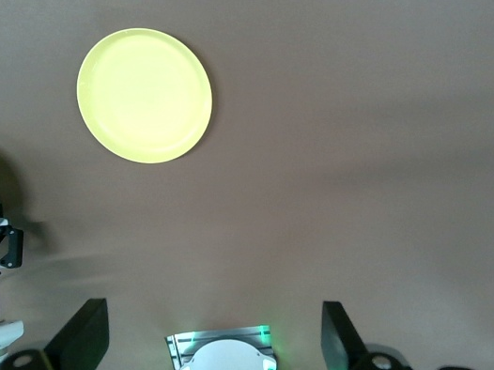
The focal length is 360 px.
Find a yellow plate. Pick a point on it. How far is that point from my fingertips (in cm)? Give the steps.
Where the fingertips would meet: at (218, 310), depth: about 16.4 cm
Yellow plate: at (143, 84), depth: about 50.3 cm
Ahead = object depth - fingertip depth = 50.3 - 16.4 = 33.9 cm
Right of the fingertips: about -12.7 cm
Down from the fingertips: about -18.9 cm
Straight-line distance = sqrt(ahead^2 + right^2 + down^2) = sqrt(33.9^2 + (-12.7)^2 + (-18.9)^2) = 40.8 cm
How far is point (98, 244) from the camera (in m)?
0.60
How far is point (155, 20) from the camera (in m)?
0.48
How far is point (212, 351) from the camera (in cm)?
65.6
